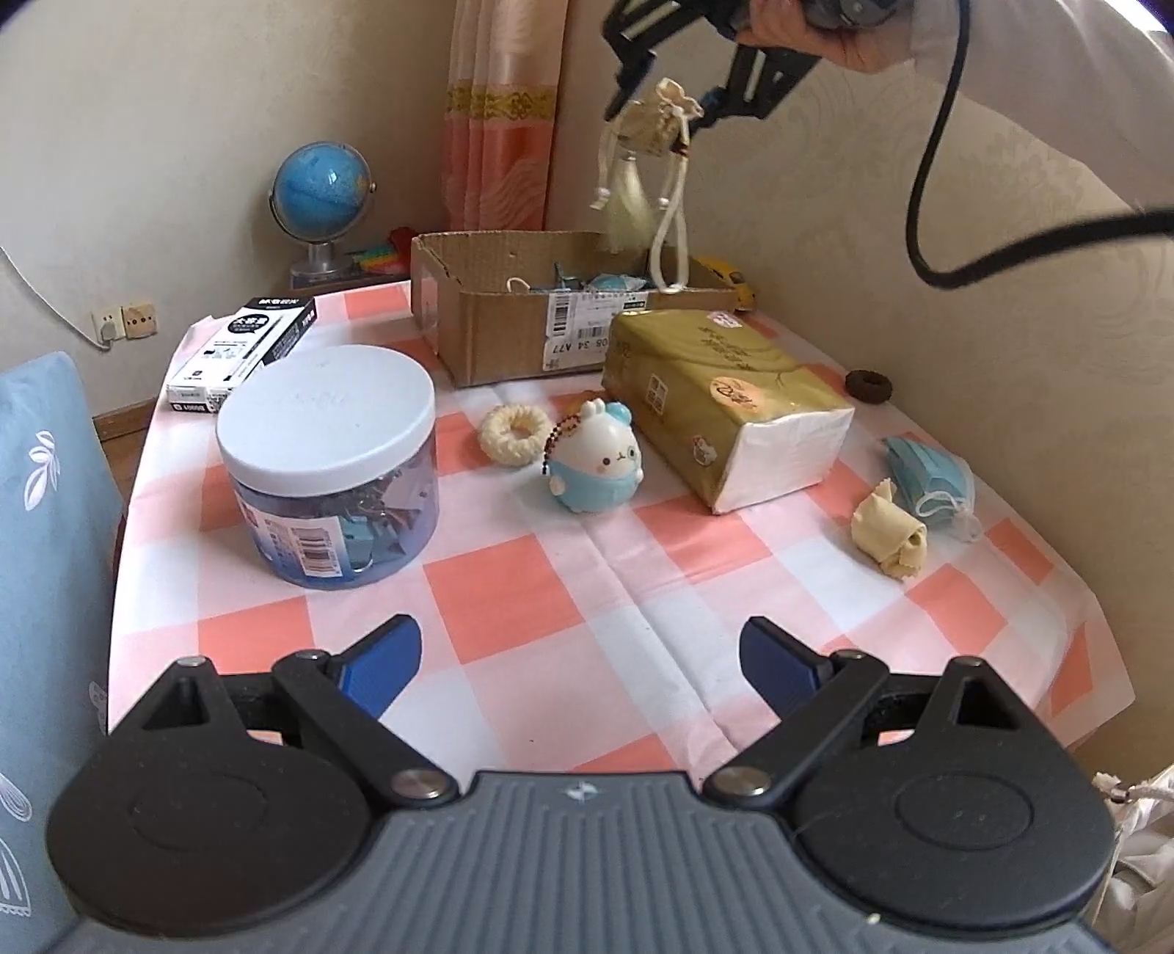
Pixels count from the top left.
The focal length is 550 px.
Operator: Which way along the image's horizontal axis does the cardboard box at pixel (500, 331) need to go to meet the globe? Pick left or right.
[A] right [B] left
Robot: B
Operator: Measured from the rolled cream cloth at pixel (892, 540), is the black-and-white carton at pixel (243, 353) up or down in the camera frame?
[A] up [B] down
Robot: A
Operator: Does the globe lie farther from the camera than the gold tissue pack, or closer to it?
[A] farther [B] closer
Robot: A
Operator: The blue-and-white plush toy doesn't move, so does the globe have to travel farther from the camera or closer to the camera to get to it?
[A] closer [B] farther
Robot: A
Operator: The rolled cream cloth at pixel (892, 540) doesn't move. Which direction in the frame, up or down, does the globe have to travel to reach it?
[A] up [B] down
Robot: B
